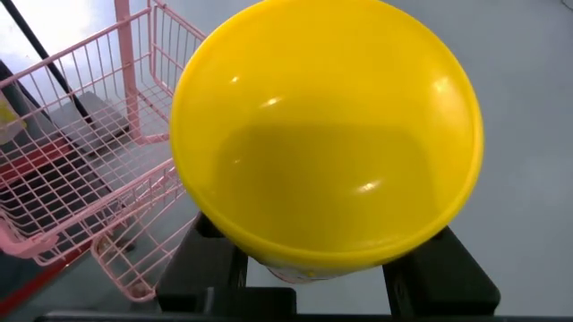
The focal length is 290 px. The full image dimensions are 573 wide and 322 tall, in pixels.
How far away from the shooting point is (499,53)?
2164 mm

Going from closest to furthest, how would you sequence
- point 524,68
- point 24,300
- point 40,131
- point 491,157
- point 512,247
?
point 40,131, point 24,300, point 512,247, point 491,157, point 524,68

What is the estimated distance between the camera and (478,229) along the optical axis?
134.5 cm

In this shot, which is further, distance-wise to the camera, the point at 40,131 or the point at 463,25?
the point at 463,25

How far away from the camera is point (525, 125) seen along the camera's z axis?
181.3cm

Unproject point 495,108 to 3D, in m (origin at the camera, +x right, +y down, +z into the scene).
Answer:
(1.317, -0.356, 1.845)

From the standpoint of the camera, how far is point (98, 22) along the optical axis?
5.379ft

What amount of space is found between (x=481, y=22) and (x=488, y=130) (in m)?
1.160

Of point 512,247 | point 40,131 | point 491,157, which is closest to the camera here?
point 40,131

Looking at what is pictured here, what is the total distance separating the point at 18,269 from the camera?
2.954ft

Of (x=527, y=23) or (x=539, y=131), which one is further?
(x=527, y=23)

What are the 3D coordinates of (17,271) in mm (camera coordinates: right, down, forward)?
(-804, 318, 898)

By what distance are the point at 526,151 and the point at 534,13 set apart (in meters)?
1.702

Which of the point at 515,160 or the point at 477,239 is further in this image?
the point at 515,160

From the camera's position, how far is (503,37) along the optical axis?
2288 mm

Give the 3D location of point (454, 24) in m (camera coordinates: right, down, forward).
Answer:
(1.291, -1.078, 2.242)

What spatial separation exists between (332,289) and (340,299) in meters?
0.044

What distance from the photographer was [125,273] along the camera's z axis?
98.9cm

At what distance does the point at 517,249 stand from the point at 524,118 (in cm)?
98.2

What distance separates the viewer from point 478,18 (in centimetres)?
235.3

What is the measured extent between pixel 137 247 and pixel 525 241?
5.359 ft

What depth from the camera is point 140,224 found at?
1086mm

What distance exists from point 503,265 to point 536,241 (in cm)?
26.7
